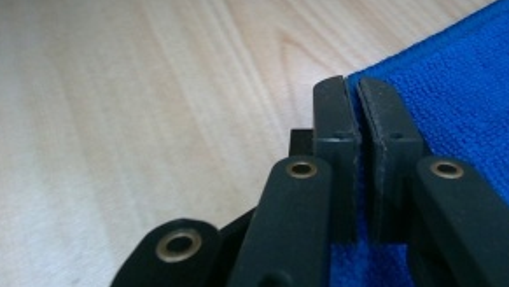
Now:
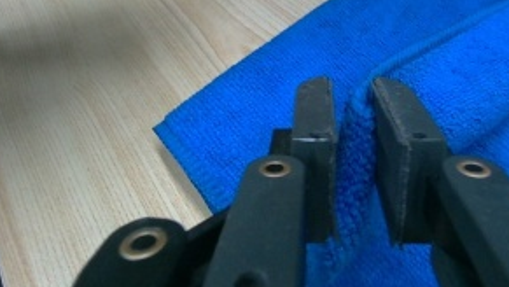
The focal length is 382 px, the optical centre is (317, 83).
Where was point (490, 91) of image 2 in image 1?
moved
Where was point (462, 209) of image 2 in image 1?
on the gripper
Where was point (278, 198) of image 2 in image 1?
on the gripper
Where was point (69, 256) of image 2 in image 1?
out of view
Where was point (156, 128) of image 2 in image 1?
moved
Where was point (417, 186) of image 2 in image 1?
on the gripper
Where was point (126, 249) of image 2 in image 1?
on the gripper
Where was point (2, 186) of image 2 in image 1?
out of view
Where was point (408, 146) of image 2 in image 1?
on the gripper
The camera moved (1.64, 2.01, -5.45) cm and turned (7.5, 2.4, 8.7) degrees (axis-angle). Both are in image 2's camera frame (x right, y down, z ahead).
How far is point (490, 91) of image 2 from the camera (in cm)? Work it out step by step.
Match in image 1: it moved, so can't triangulate
Depth by eye ~ 13.0 cm
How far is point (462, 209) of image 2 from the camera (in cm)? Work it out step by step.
Match in image 1: it moves with the camera, so can't triangulate
Depth by eye ~ 5.9 cm
